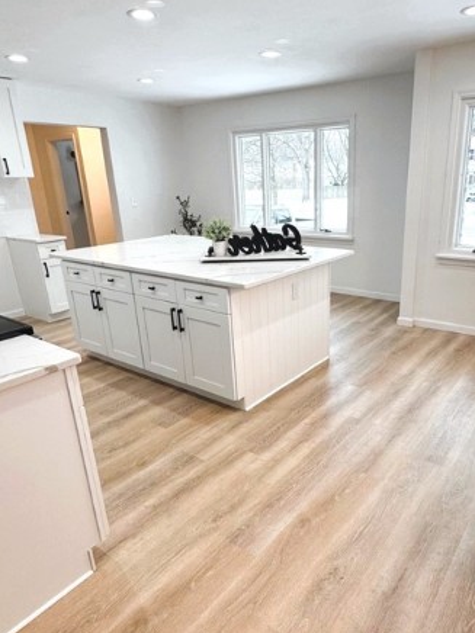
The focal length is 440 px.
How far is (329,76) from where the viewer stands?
4.77 m

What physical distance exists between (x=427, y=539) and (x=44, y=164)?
769 cm

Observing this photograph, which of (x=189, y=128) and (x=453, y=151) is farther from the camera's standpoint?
(x=189, y=128)

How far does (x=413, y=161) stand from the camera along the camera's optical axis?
3.94m

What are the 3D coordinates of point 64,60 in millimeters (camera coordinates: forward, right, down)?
(4221, -1475, -2246)

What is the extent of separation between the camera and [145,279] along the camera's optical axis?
3.11 m

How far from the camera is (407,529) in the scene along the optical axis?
1.78 metres

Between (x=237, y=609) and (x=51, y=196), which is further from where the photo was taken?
(x=51, y=196)

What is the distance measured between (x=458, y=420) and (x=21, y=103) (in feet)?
17.5

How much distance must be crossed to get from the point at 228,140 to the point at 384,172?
7.90 feet

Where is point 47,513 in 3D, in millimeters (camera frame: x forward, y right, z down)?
(1587, -645, 691)

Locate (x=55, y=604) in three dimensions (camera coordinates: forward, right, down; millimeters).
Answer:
(1642, -645, 1056)

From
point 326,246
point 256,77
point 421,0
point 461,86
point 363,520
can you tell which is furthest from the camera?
point 326,246

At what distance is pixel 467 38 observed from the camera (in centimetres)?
338

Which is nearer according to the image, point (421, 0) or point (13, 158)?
point (421, 0)

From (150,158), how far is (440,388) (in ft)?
17.3

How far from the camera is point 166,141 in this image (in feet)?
22.1

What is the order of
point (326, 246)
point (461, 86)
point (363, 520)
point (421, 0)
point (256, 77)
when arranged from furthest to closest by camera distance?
point (326, 246)
point (256, 77)
point (461, 86)
point (421, 0)
point (363, 520)

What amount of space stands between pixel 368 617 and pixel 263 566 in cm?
44

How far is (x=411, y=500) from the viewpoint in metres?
1.94

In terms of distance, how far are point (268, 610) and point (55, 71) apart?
4.99 meters

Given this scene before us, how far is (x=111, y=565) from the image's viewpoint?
1.78 meters

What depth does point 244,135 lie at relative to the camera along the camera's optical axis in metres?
6.25
